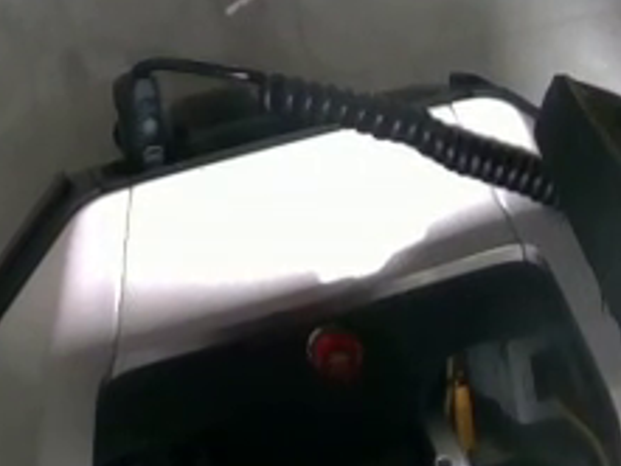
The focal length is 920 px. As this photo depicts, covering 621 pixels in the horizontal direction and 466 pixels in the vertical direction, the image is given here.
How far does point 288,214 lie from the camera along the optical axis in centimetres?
49.3

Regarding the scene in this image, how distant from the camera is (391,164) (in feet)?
1.64

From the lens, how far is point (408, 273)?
533mm

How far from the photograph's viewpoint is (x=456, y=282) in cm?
54.5

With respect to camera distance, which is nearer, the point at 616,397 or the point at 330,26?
the point at 616,397

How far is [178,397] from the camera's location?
0.51 m

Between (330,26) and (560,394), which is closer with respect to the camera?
(560,394)

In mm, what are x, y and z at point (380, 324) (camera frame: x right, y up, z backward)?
(36, -50, -538)

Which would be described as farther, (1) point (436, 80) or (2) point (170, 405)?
(1) point (436, 80)

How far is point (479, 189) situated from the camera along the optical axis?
526 millimetres

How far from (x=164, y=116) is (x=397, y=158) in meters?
0.13

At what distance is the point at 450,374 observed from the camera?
56.7 centimetres

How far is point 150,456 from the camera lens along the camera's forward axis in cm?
52.2

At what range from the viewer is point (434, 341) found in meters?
0.55

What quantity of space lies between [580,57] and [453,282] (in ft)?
1.14

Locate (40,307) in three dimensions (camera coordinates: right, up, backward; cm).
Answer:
(-13.9, -3.9, -45.9)

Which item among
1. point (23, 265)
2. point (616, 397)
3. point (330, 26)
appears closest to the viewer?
point (23, 265)

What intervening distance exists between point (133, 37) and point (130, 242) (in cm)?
26.6

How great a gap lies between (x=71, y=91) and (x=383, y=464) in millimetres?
346

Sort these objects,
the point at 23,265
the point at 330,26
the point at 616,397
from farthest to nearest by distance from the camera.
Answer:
the point at 330,26
the point at 616,397
the point at 23,265

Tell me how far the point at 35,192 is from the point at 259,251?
0.879ft

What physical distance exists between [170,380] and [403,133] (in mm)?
182

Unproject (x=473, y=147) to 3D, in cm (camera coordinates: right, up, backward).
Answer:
(8.4, 4.7, -51.0)
